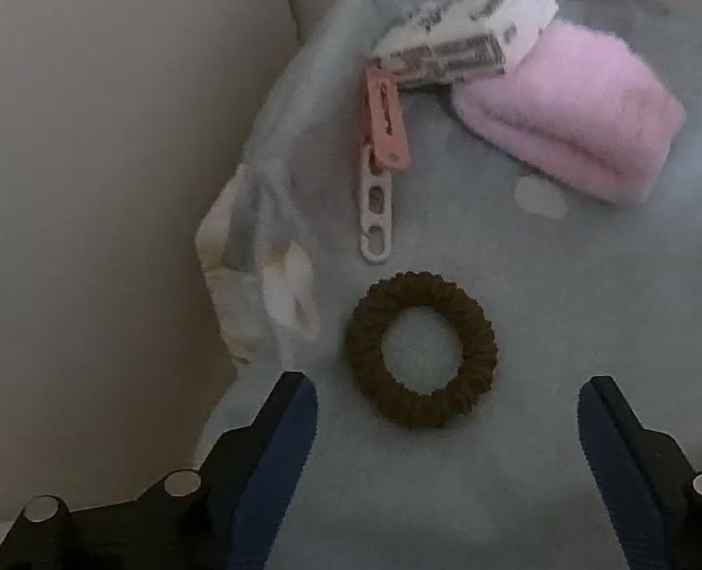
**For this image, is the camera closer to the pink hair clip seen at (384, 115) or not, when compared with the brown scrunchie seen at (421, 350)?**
no

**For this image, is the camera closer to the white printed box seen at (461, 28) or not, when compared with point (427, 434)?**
no

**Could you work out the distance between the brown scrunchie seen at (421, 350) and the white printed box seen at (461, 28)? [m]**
The distance is about 0.124 metres.

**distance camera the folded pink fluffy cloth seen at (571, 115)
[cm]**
17.4 centimetres from the camera.

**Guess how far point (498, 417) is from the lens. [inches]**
It's about 6.1 inches away.

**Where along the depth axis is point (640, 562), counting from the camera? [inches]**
The camera is 2.6 inches from point (640, 562).

